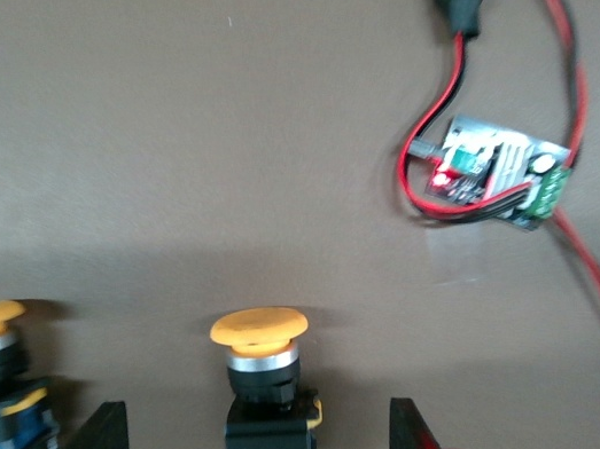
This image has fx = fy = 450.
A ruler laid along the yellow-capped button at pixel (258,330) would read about 3.9 cm.
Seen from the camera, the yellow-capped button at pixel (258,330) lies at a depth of 17.0 cm.
